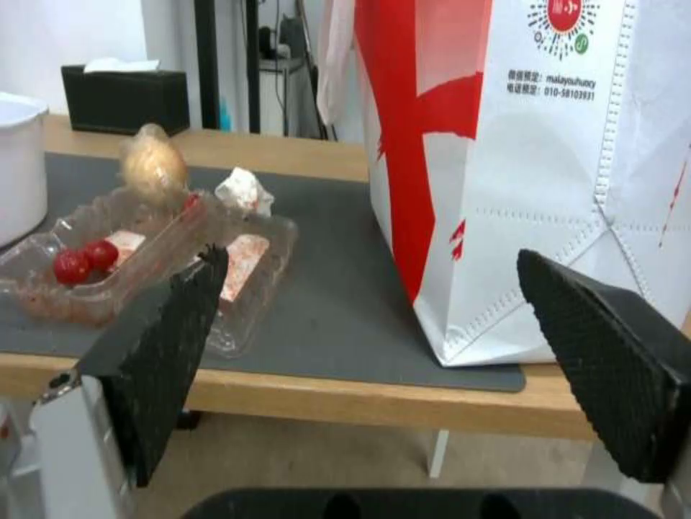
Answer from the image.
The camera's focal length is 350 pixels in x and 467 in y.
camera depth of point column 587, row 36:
208mm
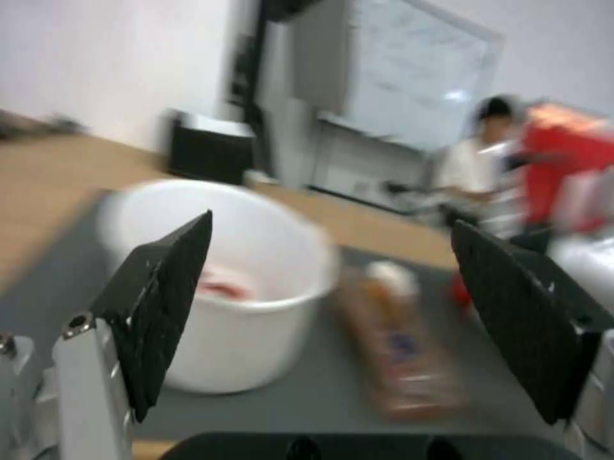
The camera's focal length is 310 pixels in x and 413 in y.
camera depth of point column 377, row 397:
356mm
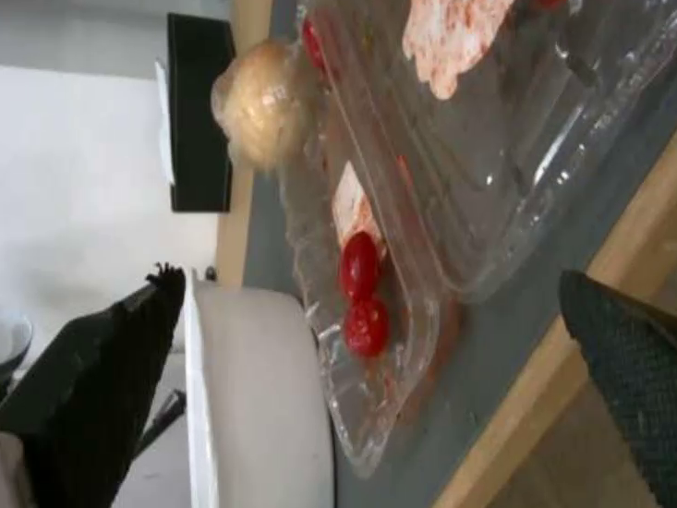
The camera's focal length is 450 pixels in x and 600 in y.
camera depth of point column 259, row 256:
559mm
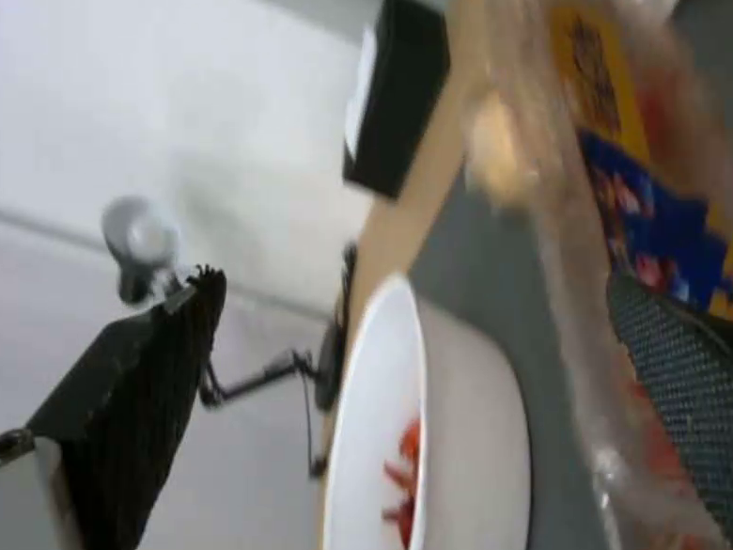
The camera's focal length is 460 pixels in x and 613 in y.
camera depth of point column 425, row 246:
586mm
